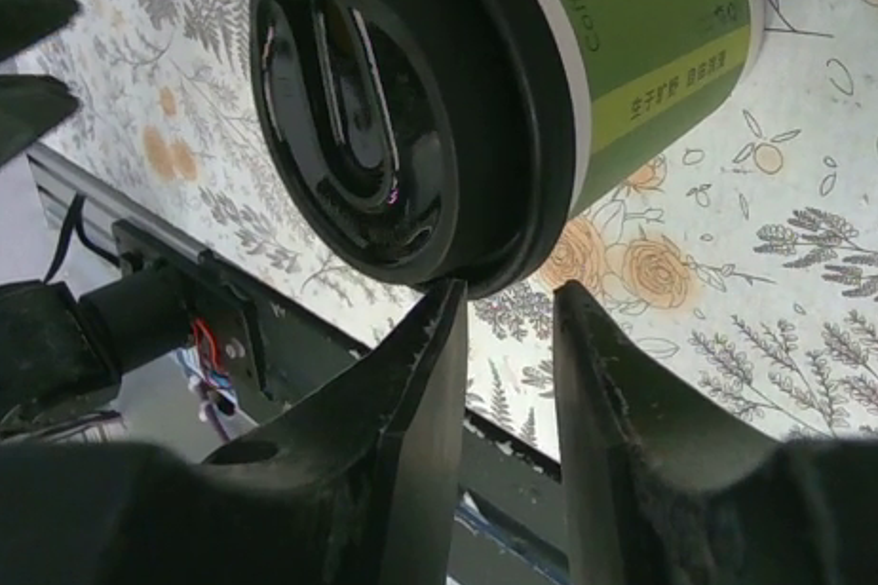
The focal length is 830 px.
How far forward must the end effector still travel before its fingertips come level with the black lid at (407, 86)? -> 2.7 centimetres
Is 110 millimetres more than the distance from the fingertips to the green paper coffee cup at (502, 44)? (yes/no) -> yes
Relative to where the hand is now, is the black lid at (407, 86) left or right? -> left
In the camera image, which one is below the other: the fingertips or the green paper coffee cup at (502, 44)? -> the fingertips
